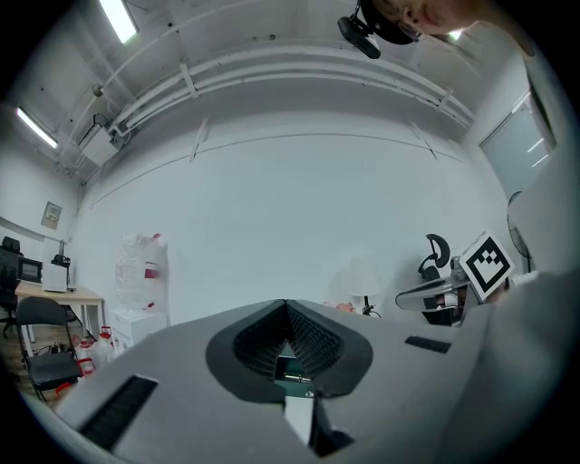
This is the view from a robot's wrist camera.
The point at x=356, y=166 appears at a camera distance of 93 centimetres.
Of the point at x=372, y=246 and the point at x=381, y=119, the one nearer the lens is the point at x=372, y=246.
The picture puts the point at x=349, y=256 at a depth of 75 centimetres.
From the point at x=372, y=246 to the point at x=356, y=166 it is 61 centimetres.
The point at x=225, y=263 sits 77 centimetres from the camera.
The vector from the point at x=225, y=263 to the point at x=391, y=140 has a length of 180 centimetres.
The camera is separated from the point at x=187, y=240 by 82 centimetres.
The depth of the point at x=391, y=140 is 102 centimetres.
